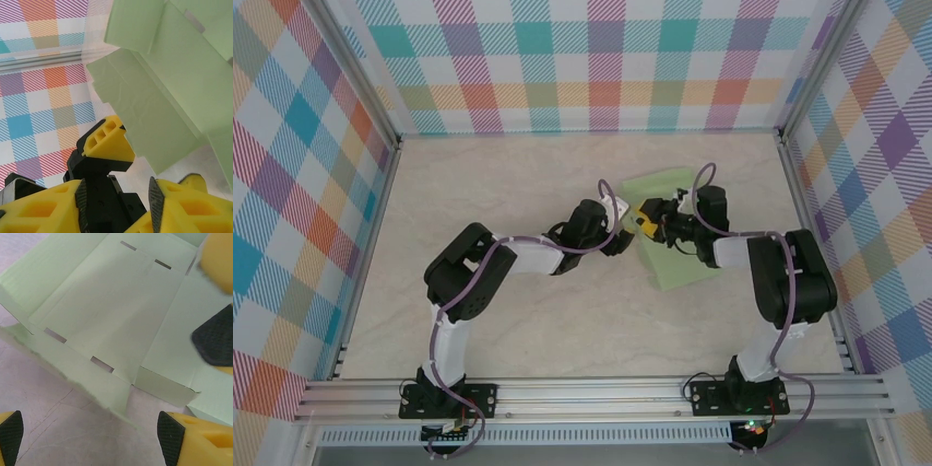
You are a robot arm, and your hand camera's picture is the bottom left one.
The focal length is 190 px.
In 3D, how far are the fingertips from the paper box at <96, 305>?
0.12 m
